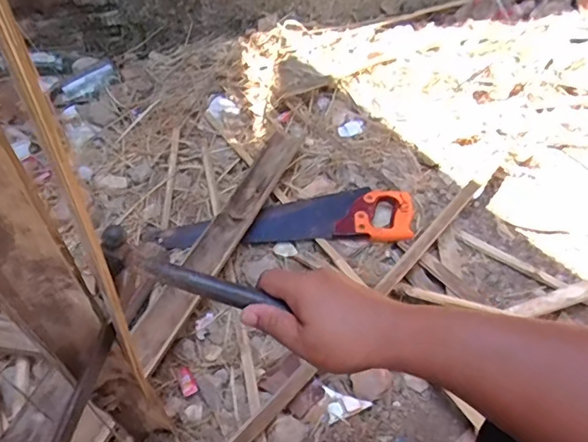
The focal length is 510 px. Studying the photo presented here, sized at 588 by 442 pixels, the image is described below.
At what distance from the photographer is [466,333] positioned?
0.348m

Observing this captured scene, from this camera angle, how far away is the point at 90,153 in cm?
113.2

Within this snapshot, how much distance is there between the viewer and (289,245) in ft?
3.144

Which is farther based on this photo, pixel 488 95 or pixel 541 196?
pixel 488 95

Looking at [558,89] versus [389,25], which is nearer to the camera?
[558,89]

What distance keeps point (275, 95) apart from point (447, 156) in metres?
0.425

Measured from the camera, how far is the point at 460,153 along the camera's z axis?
1.132m

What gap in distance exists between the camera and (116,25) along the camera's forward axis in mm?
1336

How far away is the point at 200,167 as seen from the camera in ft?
3.564

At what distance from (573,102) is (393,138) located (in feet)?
1.625

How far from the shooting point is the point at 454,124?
3.884 feet

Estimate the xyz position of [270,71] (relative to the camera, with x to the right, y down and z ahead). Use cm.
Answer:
(-6.0, -37.7, 129.2)

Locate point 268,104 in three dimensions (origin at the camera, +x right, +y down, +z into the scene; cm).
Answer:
(-5.9, -27.6, 121.5)

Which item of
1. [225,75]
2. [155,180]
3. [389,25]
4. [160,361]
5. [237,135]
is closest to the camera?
[160,361]

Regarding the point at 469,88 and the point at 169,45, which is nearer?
the point at 469,88

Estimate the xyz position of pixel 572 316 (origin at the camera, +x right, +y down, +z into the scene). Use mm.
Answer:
(502, 172, 924)

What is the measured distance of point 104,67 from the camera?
51.11 inches

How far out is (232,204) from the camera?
97.7 cm

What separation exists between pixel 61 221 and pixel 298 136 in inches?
20.58

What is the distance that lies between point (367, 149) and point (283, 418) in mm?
606

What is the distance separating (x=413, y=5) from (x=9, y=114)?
1201mm

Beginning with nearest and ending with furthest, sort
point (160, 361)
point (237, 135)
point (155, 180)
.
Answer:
point (160, 361) < point (155, 180) < point (237, 135)

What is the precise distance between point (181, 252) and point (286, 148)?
32.9 centimetres
